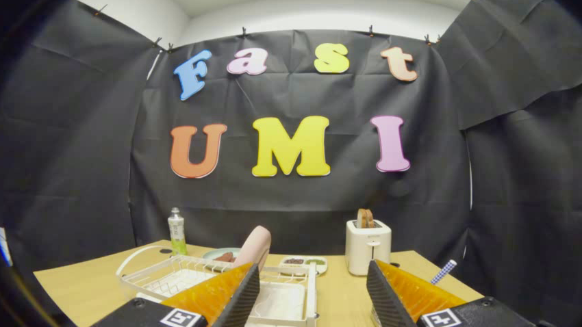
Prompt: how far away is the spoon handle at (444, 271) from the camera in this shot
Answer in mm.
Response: 244 millimetres

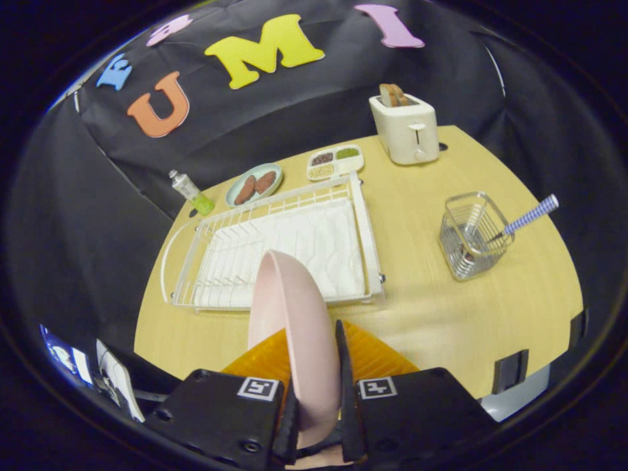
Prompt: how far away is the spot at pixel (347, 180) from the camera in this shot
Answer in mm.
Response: 393 millimetres

